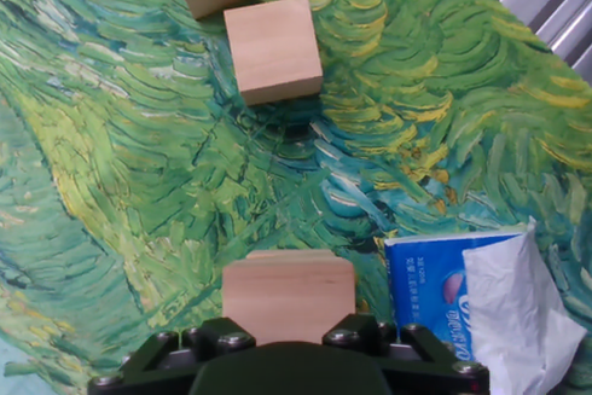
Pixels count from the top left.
> Is it true that the blue packet located at column 424, row 257 is anywhere but the left half of the image?
Yes
> After mirroring the image left-to-right, would the blue packet located at column 424, row 257 sit to the left or right of the light tan block located at column 272, row 36?
Left
> If you spun the picture half a turn, which of the blue packet located at column 424, row 257 or the light tan block located at column 272, row 36 would sit higher in the frame?
The blue packet
